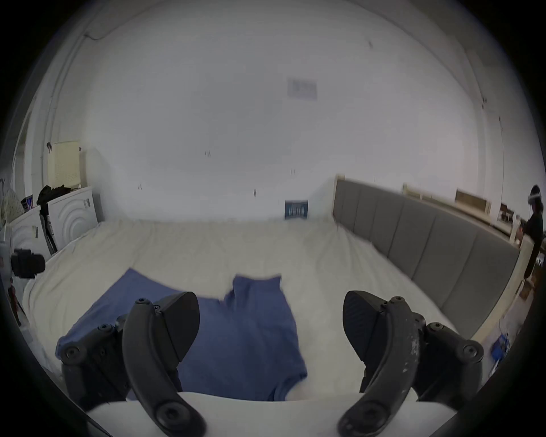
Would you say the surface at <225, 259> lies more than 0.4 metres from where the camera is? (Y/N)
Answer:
Y.
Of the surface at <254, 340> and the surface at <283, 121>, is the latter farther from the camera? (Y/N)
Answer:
Y.
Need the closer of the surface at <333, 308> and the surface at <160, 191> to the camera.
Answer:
surface at <333, 308>
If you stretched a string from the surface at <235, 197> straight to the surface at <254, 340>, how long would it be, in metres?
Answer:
0.972
